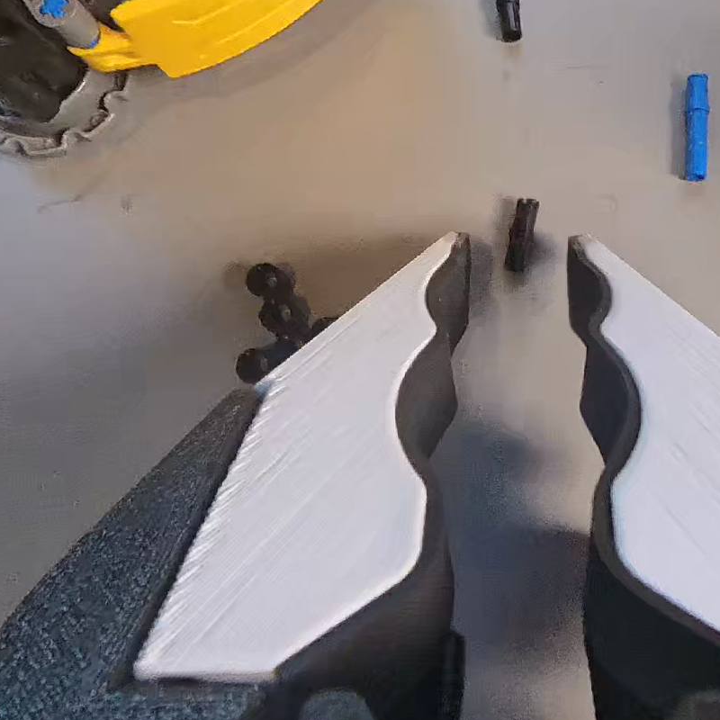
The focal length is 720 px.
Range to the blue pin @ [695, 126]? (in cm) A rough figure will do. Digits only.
15

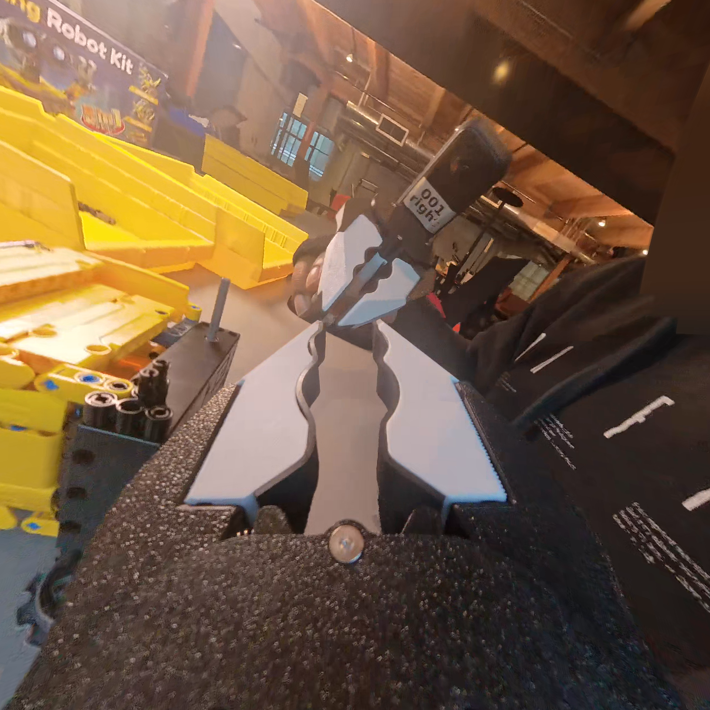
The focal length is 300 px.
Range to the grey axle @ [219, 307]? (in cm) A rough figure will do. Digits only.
16

